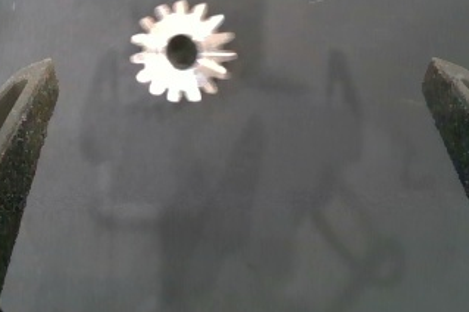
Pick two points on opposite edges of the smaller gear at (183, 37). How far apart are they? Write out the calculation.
Physical size ~ 3.9 cm
Opposite edges: (183, 0), (183, 94)
Apparent size = 94 - 0 = 94 px
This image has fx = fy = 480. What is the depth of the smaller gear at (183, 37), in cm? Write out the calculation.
Depth = focal length * physical size / apparent size = 480 * 3.9 / 94 = 19.9 cm
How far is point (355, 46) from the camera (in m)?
0.218
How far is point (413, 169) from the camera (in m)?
0.227
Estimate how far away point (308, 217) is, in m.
0.235
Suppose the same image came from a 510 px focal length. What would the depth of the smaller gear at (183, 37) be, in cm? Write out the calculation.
Depth = focal length * physical size / apparent size = 510 * 3.9 / 94 = 21.2 cm
